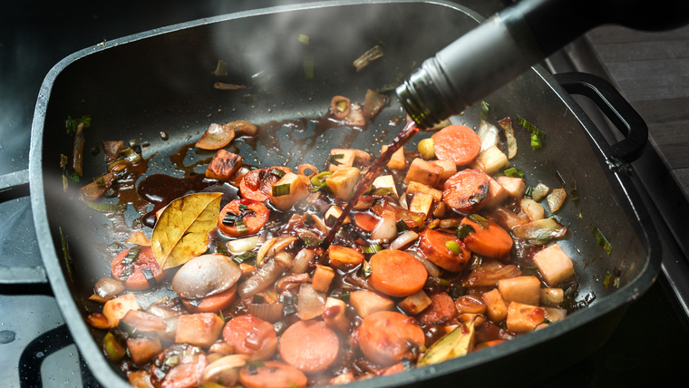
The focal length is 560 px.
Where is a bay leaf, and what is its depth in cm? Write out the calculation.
Position in the image: (185, 228)
Endpoints: (158, 263), (213, 193)
Size in pixels = √((213 - 158)² + (263 - 193)²) = 89 px
True size ≈ 5.0 cm
Depth = focal length · true size / size in pixels = 560 · 5.0 / 89 = 31.5 cm
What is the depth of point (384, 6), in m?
0.367
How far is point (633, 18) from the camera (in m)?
0.232
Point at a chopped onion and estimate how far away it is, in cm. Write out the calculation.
Position in the image: (206, 276)
Endpoints: (172, 286), (238, 266)
Size in pixels = √((238 - 172)² + (286 - 266)²) = 69 px
True size ≈ 3.5 cm
Depth = focal length · true size / size in pixels = 560 · 3.5 / 69 = 28.4 cm
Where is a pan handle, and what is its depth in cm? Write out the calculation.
Position in the image: (611, 111)
Endpoints: (575, 72), (643, 151)
Size in pixels = √((643 - 575)² + (151 - 72)²) = 104 px
True size ≈ 5.4 cm
Depth = focal length · true size / size in pixels = 560 · 5.4 / 104 = 29.1 cm
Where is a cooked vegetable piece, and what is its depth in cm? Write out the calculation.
Position in the image: (390, 337)
Endpoints: (359, 336), (424, 338)
Size in pixels = √((424 - 359)² + (338 - 336)²) = 65 px
True size ≈ 3.1 cm
Depth = focal length · true size / size in pixels = 560 · 3.1 / 65 = 26.7 cm
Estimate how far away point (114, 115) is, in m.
0.359
